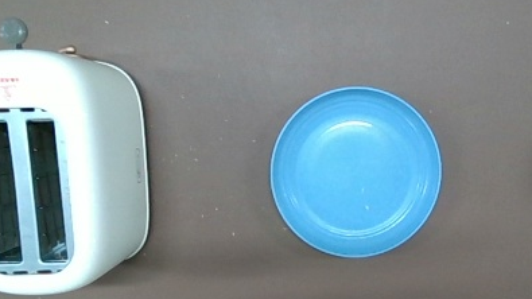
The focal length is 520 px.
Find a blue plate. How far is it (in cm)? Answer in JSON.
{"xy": [354, 171], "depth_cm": 62.4}
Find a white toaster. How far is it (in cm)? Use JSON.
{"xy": [49, 193], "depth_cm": 49.2}
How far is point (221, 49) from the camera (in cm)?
60.6
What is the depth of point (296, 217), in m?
0.624
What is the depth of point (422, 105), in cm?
62.0
